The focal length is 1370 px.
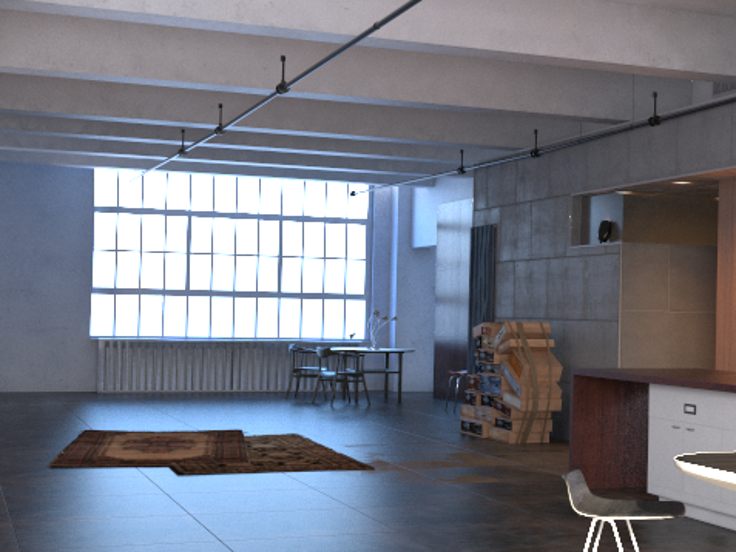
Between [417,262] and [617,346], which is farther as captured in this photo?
[417,262]

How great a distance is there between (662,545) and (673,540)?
0.20m

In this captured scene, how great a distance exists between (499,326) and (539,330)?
887mm

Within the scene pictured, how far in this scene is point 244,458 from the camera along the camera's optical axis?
12619mm

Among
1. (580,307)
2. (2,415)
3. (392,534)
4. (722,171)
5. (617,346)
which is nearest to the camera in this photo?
(392,534)

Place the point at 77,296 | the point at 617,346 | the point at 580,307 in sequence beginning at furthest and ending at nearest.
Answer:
1. the point at 77,296
2. the point at 580,307
3. the point at 617,346

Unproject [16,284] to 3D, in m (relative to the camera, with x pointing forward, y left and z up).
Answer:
(22.55, 5.45, -0.14)

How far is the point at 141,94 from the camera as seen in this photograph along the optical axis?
15.8 m

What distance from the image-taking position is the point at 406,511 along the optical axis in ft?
31.2

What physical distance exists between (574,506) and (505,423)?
1021cm

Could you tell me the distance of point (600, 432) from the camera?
10740 mm

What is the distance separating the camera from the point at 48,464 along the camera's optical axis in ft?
39.8

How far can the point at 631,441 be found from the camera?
35.5 ft

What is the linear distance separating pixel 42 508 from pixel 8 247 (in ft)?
44.1

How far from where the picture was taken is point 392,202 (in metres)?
24.2

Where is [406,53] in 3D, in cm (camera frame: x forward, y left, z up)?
(1365, -39, 221)

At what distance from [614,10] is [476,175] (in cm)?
689

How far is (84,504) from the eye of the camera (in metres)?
9.84

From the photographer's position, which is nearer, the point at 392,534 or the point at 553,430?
the point at 392,534

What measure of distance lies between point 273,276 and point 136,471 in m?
12.0

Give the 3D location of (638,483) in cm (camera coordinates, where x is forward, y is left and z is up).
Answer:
(1082, -217, -168)

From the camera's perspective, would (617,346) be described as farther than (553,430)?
No

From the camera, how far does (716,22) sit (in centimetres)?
1138
